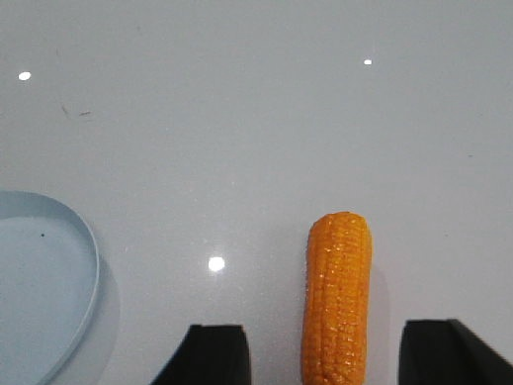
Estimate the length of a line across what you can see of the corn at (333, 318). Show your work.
Real size ≈ 3.7 cm
Endpoints: (304, 317), (366, 321)
Size in the image = √((366 - 304)² + (321 - 317)²) = 62 px
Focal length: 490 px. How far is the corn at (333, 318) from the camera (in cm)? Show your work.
Distance from the camera = focal length × real size / size in the image = 490 × 3.7 / 62 = 29.2 cm
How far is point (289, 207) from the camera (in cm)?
38.6
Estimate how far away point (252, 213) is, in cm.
38.4
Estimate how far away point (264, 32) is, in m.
0.521
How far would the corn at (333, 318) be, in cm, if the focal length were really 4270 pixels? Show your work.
Distance from the camera = focal length × real size / size in the image = 4270 × 3.7 / 62 = 254.8 cm
